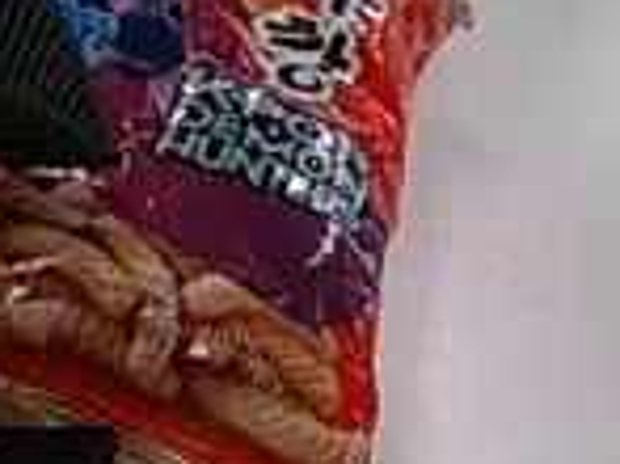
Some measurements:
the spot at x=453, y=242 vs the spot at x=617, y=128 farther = the spot at x=617, y=128
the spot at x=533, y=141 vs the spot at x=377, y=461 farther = the spot at x=533, y=141
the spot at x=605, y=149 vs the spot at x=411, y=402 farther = the spot at x=605, y=149
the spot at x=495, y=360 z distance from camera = 26.8 cm
